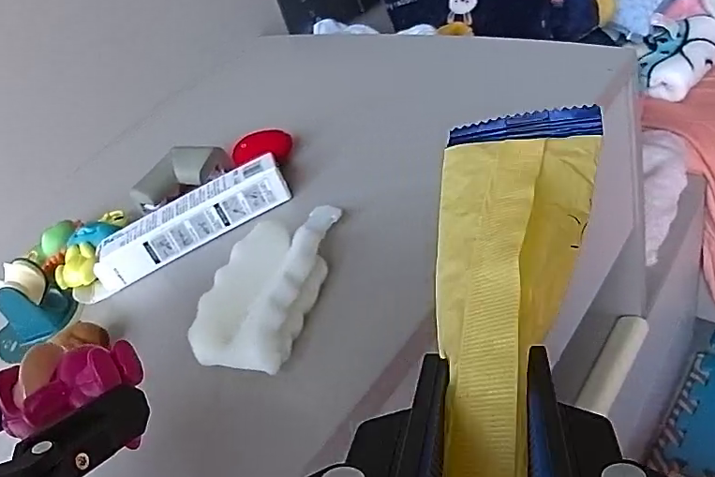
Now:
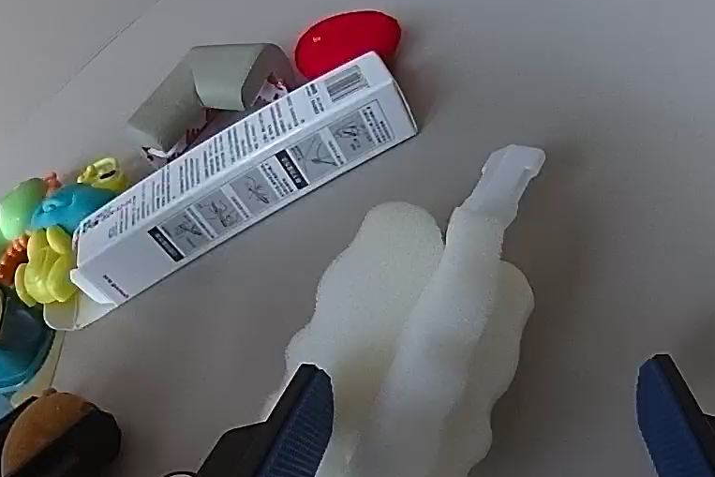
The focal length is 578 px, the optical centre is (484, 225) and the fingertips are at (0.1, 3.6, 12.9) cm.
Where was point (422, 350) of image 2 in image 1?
[267, 297]
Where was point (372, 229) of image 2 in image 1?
[250, 239]
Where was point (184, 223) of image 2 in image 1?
[162, 241]
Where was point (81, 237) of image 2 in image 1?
[102, 248]
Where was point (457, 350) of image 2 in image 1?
[286, 295]
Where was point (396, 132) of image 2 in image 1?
[278, 197]
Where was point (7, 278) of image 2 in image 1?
[49, 272]
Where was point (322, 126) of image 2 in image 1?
[238, 191]
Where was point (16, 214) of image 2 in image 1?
[55, 238]
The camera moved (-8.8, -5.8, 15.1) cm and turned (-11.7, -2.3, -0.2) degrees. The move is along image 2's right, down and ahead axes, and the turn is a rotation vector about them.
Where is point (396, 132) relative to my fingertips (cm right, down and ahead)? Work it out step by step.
In image 1: (278, 197)
Lens distortion: too large to triangulate
Depth ~ 20.5 cm
Right of the camera = (x - centre x) * depth / focal length = (396 - 484) * 20.5 / 578 = -3.1 cm
Down from the camera = (y - centre y) * depth / focal length = (132 - 225) * 20.5 / 578 = -3.3 cm
From the fingertips = (right, down, depth) - fingertips = (-3.1, -3.3, 20.5) - (0.1, 3.6, 12.9) = (-3.2, -6.9, 7.6) cm
If I closed now, would that point be between the fingertips? no
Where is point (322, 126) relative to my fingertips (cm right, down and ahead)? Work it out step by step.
In image 1: (238, 191)
Lens distortion: too large to triangulate
Depth ~ 19.0 cm
Right of the camera ~ -5.5 cm
Down from the camera ~ -3.4 cm
From the fingertips = (right, down, depth) - fingertips = (-5.5, -3.4, 19.0) - (0.1, 3.6, 12.9) = (-5.6, -7.0, 6.1) cm
If I closed now, would that point be between the fingertips? no
